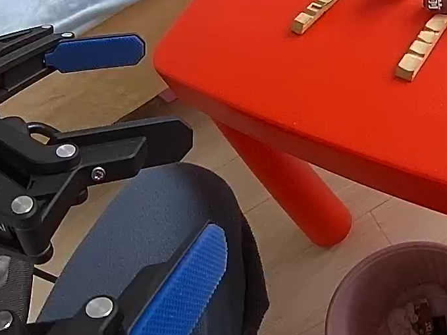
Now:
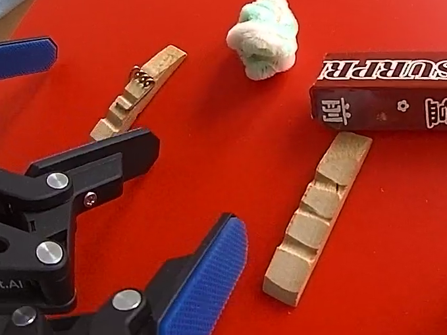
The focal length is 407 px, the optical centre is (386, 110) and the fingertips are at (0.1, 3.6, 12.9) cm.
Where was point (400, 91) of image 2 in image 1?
out of view
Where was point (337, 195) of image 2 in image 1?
[435, 35]
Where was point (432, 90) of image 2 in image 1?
out of view
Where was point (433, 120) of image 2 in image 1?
out of view
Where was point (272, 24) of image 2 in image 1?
out of view
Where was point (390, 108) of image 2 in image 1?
out of view
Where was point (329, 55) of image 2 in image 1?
out of view
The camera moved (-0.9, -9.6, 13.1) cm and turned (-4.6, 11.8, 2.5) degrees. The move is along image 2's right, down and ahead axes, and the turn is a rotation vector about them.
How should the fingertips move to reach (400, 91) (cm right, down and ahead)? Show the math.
Same point in image 1: out of view, so can't triangulate
Depth ~ 12.8 cm
Right of the camera = (x - centre x) * depth / focal length = (400 - 386) * 12.8 / 407 = 0.4 cm
Down from the camera = (y - centre y) * depth / focal length = (91 - 110) * 12.8 / 407 = -0.6 cm
Offset = (right, down, depth) - fingertips = (0.4, -0.6, 12.8) - (0.1, 3.6, 12.9) = (0.3, -4.2, -0.1) cm
Between the fingers? no
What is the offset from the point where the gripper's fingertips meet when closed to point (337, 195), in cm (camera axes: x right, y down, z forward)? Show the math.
Same point in image 1: (435, 35)
Lens distortion: small
Corrected for the turn = (435, 35) rotated by (4.6, -11.8, -2.5) degrees = (347, 1)
Disparity in y = 1 - 195 = -194 px
Pixels from centre = 1 - 110 = -109 px
Depth = (focal length * move down - pixels from centre * move ahead) / disparity = (407 * (-9.6) - (-109) * 13.1) / (-194) = (-3907.2 - (-1427.9)) / (-194) = -2479.3 / (-194) = 12.8 cm
Right of the camera = (x - centre x) * depth / focal length = (337 - 386) * 12.8 / 407 = -1.5 cm
Down from the camera = (y - centre y) * depth / focal length = (195 - 110) * 12.8 / 407 = 2.7 cm
Offset = (right, down, depth) - fingertips = (-1.5, 2.7, 12.8) - (0.1, 3.6, 12.9) = (-1.6, -0.9, -0.1) cm
Between the fingers? yes
